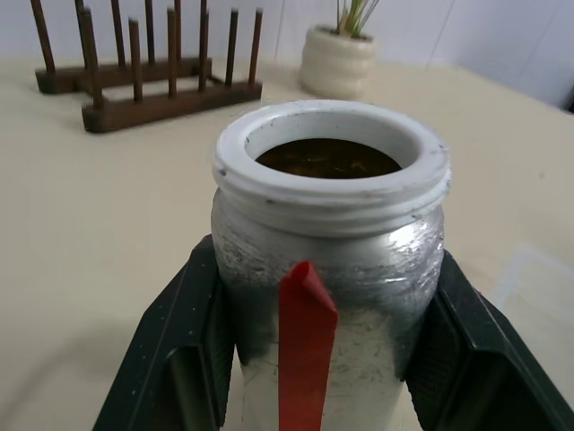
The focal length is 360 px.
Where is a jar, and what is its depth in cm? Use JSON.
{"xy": [369, 231], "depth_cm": 5.5}
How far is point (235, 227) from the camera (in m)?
0.061
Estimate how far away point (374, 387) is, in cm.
6.9
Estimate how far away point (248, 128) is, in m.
0.069
